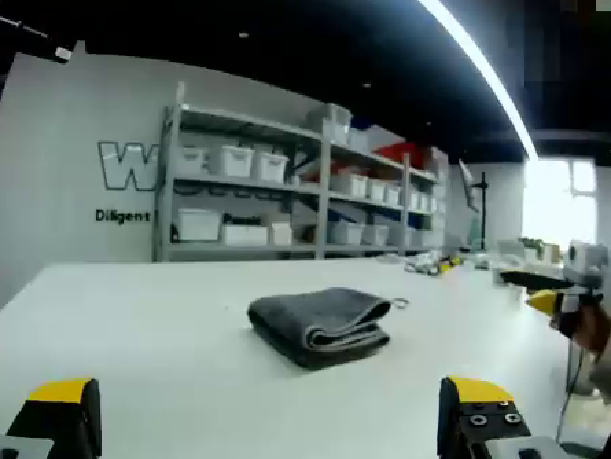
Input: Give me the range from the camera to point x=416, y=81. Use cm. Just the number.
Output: 307.5
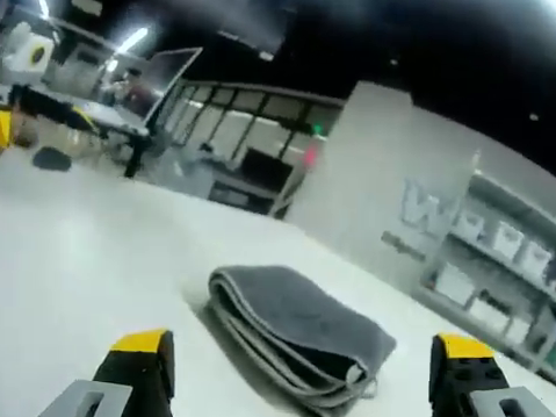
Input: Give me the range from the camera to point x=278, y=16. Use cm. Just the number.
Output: 51.0
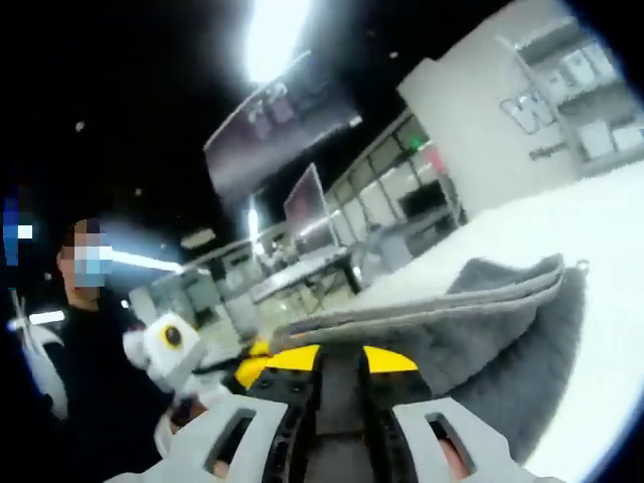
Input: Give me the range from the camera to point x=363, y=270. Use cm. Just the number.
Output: 267.2
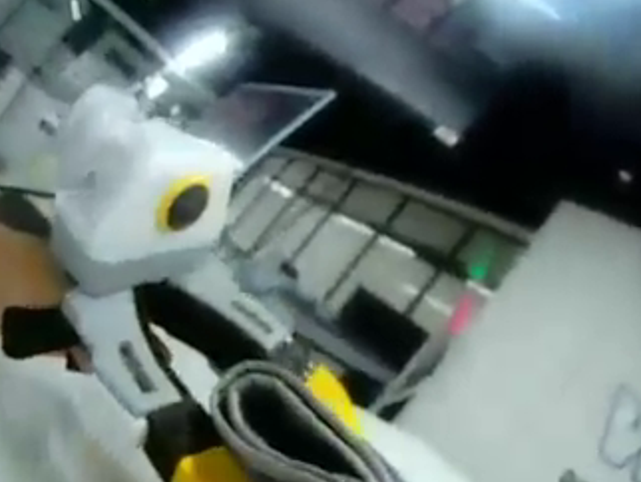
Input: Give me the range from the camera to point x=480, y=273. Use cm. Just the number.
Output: 363.6
